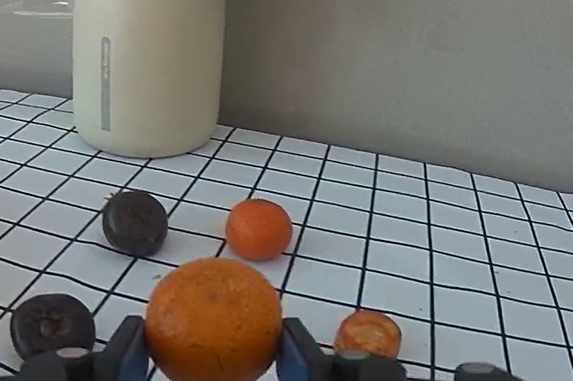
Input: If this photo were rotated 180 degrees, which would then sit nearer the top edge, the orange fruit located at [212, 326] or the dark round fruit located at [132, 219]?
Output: the orange fruit
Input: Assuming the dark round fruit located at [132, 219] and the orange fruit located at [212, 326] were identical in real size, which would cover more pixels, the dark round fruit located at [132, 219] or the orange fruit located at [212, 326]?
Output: the orange fruit
